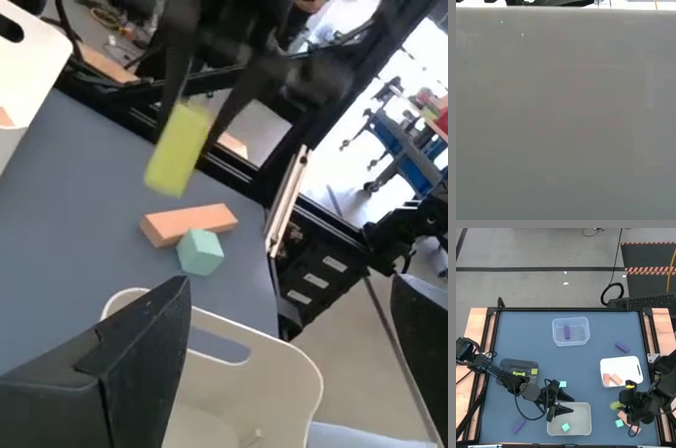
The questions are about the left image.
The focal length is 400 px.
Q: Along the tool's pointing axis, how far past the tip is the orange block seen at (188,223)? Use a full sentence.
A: Ignoring sideways offset, the orange block seen at (188,223) is ahead of the fingertips along the approach axis by 27.8 cm.
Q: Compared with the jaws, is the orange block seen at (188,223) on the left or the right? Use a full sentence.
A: The orange block seen at (188,223) is positioned to the gripper's left.
